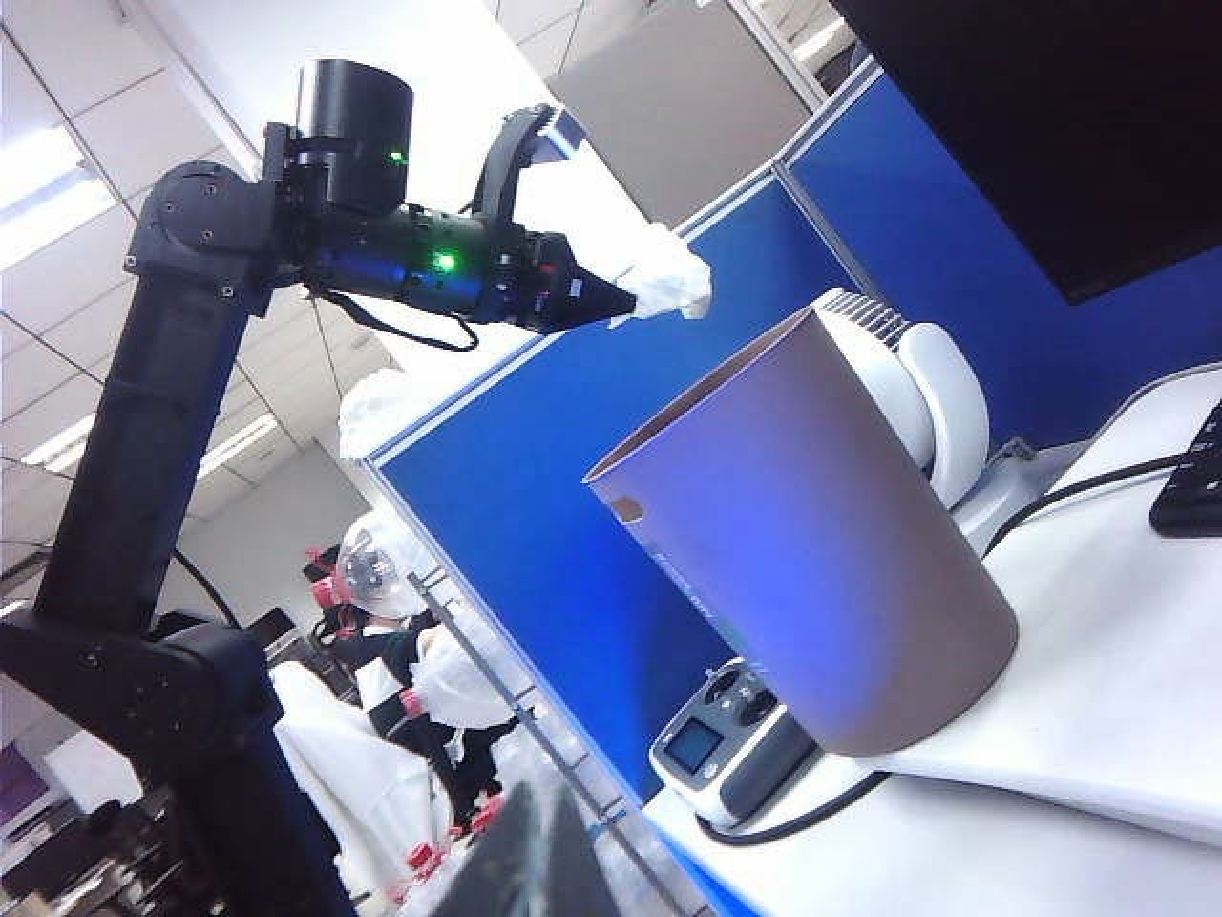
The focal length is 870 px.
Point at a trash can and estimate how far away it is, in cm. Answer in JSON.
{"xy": [770, 488], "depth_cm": 51.5}
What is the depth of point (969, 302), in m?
0.935
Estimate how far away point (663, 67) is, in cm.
229.6
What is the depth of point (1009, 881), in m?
0.477
